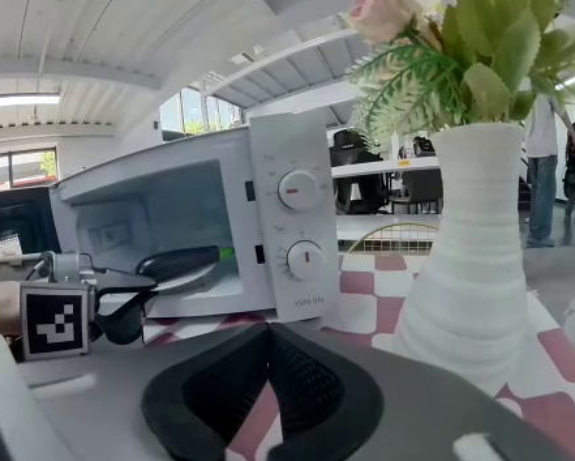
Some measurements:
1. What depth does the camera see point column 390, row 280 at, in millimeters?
333
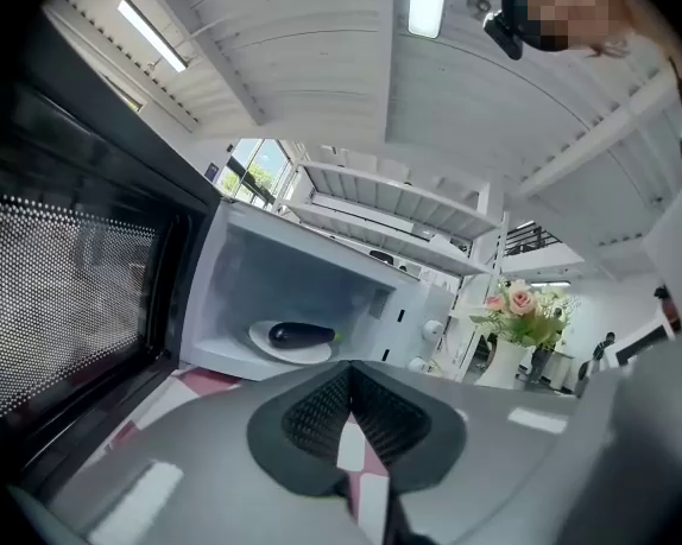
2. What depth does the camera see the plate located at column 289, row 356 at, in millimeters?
257
